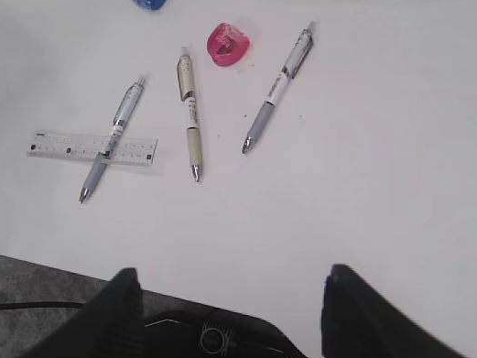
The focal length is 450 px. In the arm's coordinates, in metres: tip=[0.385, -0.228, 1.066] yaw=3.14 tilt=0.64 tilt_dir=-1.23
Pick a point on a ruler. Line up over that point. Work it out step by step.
Ruler: at (48, 145)
Spot straight below the gripper: (304, 268)
Offset right in the picture ≈ -0.276 m
Offset up in the picture ≈ 0.137 m
Picture right, in the arm's axes = (cos(yaw), sin(yaw)) = (cos(3.14), sin(3.14)) = (-1.000, 0.002)
Picture up, in the arm's axes = (-sin(yaw), cos(yaw)) = (-0.002, -1.000)
Move = offset right · picture right + offset up · picture up = -0.276 · (-1.000, 0.002) + 0.137 · (-0.002, -1.000) = (0.276, -0.138) m
New position = tip + move = (0.385, -0.228) + (0.276, -0.138) = (0.661, -0.366) m
Distance to move = √(0.276² + (-0.138)²) = 0.309 m
Already lined up (within 0.02 m)? 0.309 ≥ 0.02, so no
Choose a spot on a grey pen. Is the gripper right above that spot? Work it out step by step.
Grey pen: at (292, 65)
Spot straight below the gripper: (304, 268)
Offset right in the picture ≈ -0.004 m
Offset up in the picture ≈ 0.195 m
Picture right, in the arm's axes = (cos(yaw), sin(yaw)) = (cos(3.14), sin(3.14)) = (-1.000, 0.002)
Picture up, in the arm's axes = (-sin(yaw), cos(yaw)) = (-0.002, -1.000)
Move = offset right · picture right + offset up · picture up = -0.004 · (-1.000, 0.002) + 0.195 · (-0.002, -1.000) = (0.004, -0.195) m
New position = tip + move = (0.385, -0.228) + (0.004, -0.195) = (0.389, -0.423) m
Distance to move = √(0.004² + (-0.195)²) = 0.195 m
Lined up (within 0.02 m)? 0.195 ≥ 0.02, so no
